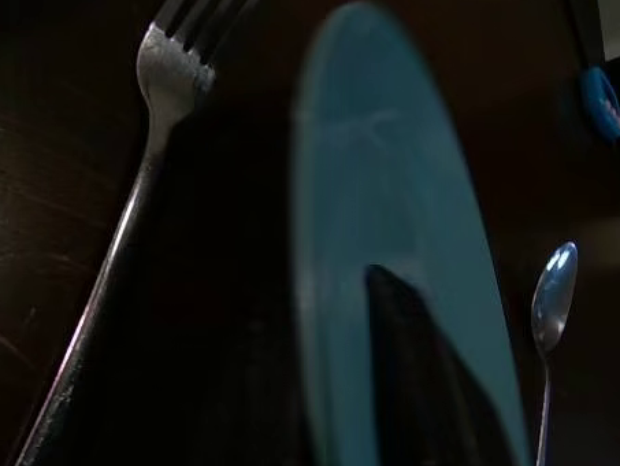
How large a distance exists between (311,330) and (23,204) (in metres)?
0.058

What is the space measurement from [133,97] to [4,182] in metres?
0.035

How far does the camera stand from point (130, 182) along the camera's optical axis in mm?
114

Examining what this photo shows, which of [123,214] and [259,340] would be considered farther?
[123,214]

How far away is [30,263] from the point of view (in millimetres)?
97

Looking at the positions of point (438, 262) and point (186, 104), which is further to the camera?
point (438, 262)

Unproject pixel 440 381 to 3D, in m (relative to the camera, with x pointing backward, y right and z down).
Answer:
(-0.076, 0.018, 0.020)

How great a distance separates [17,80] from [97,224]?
0.031m

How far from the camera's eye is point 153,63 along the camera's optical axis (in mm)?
122

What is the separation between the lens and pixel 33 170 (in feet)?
0.328

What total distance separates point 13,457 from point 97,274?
0.112 feet

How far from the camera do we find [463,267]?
0.216m

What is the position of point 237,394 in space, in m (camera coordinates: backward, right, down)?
(-0.071, -0.009, 0.021)

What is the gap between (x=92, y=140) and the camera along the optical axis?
0.361 feet

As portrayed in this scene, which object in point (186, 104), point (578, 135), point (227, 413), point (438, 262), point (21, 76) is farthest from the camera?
point (578, 135)

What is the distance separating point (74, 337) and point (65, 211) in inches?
0.94

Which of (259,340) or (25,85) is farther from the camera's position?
(25,85)

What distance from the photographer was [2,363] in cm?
9.0

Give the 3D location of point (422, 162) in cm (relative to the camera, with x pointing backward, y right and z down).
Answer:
(-19.4, 3.9, -2.5)

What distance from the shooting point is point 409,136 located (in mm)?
187

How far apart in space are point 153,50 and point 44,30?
0.079 feet

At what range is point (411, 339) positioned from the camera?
0.081 metres

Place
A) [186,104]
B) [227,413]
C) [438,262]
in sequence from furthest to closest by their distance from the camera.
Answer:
[438,262] → [186,104] → [227,413]
